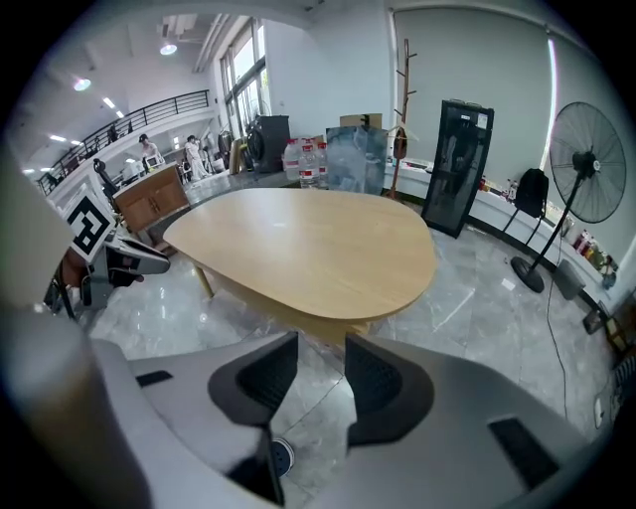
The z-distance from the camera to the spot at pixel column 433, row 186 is 100.4 cm.
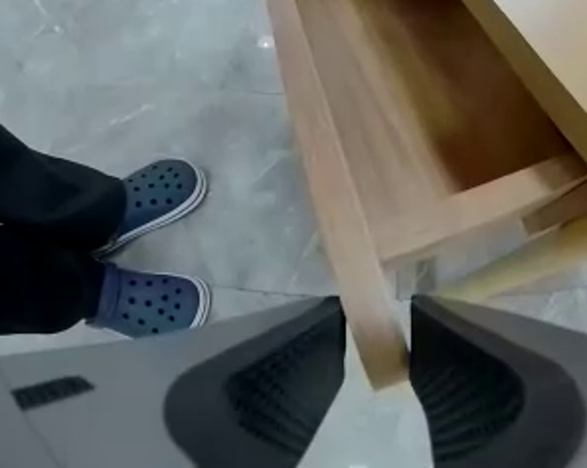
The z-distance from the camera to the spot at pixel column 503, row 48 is 9.4 cm.
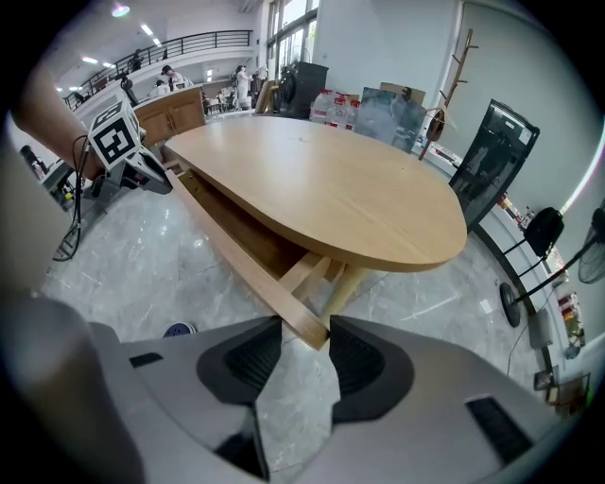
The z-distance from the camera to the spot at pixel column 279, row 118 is 52.8 cm.
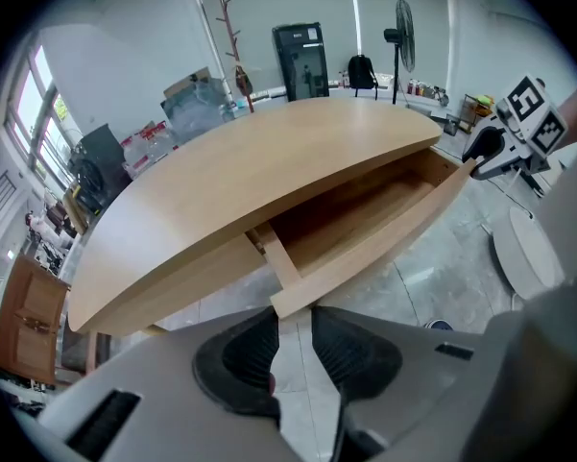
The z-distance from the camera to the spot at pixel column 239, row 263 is 19.4 cm.
